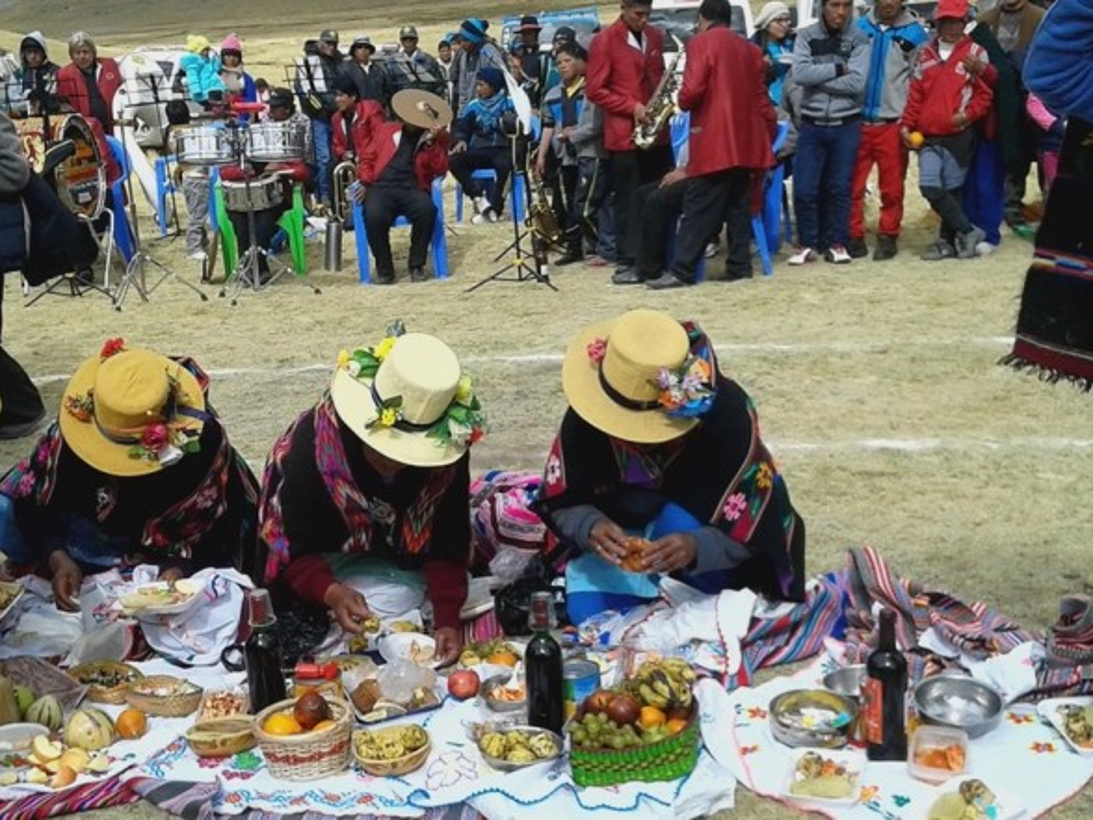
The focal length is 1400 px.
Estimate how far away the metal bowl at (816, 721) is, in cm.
395.7
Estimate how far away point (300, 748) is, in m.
3.916
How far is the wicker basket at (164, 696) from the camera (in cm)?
434.8
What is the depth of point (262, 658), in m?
4.176
